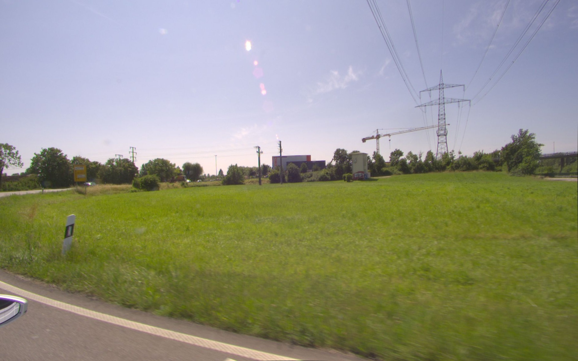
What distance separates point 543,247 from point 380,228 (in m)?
4.95

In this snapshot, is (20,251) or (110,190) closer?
(20,251)

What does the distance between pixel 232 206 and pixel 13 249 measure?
16.8 m

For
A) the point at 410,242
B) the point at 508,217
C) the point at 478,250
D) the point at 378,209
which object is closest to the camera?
the point at 478,250

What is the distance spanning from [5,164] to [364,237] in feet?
218

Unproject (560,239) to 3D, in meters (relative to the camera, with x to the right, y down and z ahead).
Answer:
(8.26, 1.59, 9.02)

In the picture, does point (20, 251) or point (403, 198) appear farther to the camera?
point (403, 198)

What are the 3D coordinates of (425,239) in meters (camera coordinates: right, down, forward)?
(4.52, 1.70, 9.79)

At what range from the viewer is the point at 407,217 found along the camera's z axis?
14.5 metres

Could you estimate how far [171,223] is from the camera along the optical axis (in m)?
14.0

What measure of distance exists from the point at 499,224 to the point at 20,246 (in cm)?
1551

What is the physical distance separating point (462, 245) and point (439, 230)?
249cm

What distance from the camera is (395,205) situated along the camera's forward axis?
21.0 meters

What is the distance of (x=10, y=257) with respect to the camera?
586cm

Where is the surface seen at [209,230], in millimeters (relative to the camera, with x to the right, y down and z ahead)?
(-3149, 1700, 11718)

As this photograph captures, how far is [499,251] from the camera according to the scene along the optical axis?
783 cm

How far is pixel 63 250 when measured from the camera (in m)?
5.70

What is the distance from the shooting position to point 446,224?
39.9ft

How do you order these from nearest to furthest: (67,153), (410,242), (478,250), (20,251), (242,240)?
(20,251), (478,250), (410,242), (242,240), (67,153)

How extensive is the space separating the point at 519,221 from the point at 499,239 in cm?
456

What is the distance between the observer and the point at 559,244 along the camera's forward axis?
8401 millimetres

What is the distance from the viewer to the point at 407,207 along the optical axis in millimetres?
20899

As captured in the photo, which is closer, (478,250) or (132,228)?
(478,250)
